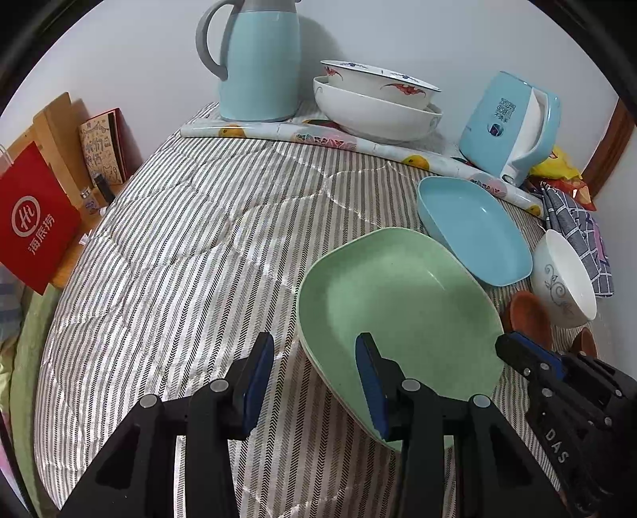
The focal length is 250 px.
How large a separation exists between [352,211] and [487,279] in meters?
0.154

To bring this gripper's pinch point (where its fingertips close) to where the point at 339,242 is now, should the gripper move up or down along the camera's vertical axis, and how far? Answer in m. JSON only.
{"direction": "up", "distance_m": 0.064}

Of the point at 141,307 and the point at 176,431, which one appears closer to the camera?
the point at 176,431

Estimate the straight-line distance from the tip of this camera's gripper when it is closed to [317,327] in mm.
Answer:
13

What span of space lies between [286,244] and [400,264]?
0.307 ft

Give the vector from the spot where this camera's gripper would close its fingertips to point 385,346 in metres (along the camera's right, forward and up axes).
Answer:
(0.048, 0.025, -0.012)

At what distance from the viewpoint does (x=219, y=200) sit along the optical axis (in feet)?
0.725

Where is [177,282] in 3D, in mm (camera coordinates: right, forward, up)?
(-108, 172, -4)

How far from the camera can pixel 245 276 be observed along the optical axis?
7.13 inches

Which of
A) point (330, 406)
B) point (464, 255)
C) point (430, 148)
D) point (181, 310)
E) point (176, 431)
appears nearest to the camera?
point (176, 431)

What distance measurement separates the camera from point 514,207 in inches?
11.49

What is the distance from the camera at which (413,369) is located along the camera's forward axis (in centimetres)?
15.0

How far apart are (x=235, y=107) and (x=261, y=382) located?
0.358 metres

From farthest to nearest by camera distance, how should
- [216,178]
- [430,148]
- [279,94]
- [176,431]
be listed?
[430,148] > [279,94] > [216,178] > [176,431]

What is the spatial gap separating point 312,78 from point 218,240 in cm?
37.2

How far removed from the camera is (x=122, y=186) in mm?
465

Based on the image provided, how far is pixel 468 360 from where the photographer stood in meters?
0.149

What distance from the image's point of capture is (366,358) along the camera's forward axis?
0.327 feet

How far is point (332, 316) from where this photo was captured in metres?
0.154

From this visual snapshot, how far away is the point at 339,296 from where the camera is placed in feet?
0.531

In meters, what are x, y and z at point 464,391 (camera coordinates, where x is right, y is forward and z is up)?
(0.106, 0.136, -0.081)

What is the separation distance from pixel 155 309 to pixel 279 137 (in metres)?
0.244

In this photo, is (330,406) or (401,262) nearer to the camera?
(330,406)

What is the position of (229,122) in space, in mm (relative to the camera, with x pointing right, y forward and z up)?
(-117, 272, 211)

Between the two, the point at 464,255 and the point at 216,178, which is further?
the point at 216,178

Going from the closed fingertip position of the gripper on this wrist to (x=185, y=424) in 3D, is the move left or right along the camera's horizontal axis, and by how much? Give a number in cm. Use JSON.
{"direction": "left", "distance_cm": 4.4}

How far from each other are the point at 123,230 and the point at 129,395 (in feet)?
0.531
